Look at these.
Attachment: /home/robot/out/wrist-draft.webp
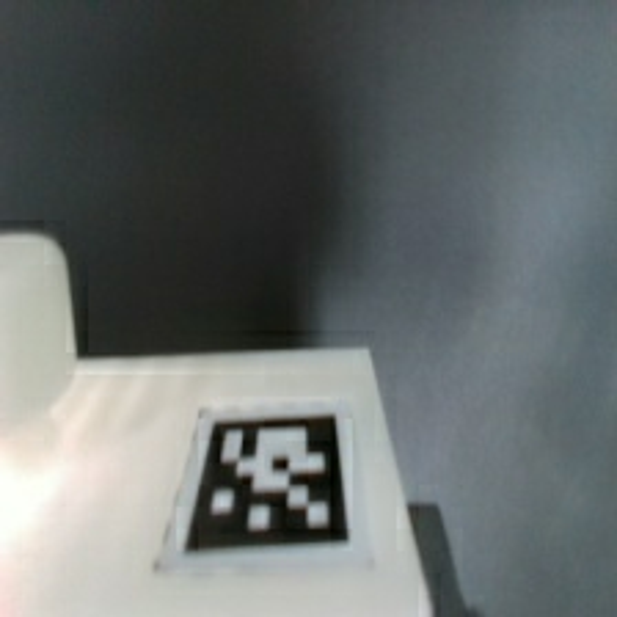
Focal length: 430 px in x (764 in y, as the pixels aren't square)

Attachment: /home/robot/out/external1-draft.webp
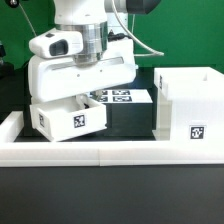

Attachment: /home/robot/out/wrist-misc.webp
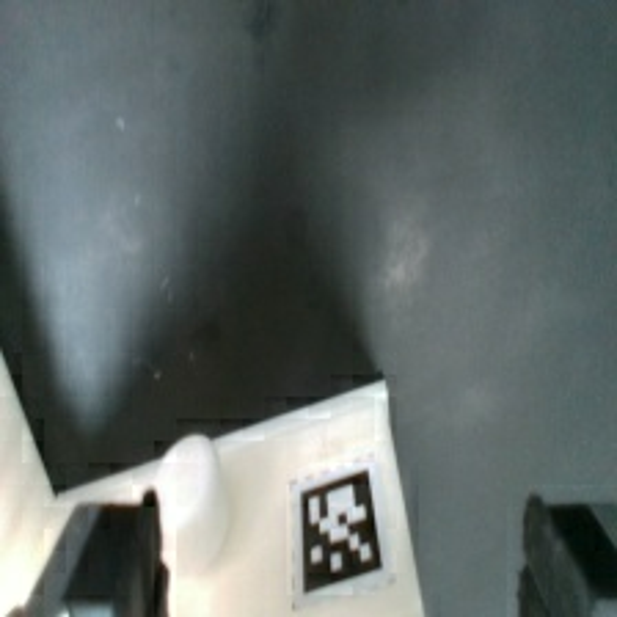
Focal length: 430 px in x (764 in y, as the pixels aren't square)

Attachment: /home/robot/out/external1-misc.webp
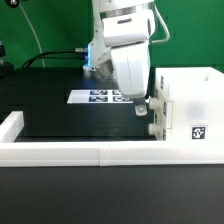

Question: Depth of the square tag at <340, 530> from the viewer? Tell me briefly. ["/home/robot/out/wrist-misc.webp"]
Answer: It's roughly 0.118 meters from the lens.

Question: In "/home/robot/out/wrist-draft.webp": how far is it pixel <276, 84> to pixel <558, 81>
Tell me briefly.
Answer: It's about 0.066 meters.

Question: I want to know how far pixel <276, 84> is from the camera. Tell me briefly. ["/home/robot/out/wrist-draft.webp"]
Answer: The depth is 0.099 meters.

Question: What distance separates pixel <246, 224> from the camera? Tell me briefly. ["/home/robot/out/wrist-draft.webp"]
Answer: 0.103 meters or so.

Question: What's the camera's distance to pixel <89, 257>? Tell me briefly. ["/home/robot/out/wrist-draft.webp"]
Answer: I'd say 0.102 meters.

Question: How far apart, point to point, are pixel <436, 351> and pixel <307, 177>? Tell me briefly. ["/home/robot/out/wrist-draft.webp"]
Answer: Just about 0.041 meters.

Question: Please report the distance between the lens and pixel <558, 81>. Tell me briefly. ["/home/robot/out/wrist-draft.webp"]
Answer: Its depth is about 0.102 meters.

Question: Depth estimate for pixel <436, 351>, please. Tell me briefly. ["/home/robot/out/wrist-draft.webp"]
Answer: About 0.111 meters from the camera.

